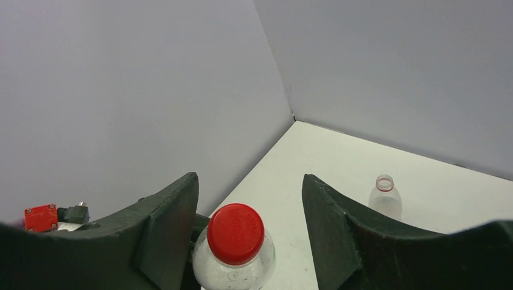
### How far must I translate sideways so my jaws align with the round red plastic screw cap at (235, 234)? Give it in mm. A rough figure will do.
Left by 7 mm.

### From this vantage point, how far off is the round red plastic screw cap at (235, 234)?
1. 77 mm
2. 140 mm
2. 140 mm

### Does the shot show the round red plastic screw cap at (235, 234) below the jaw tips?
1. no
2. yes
2. yes

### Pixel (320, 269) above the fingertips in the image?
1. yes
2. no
2. no

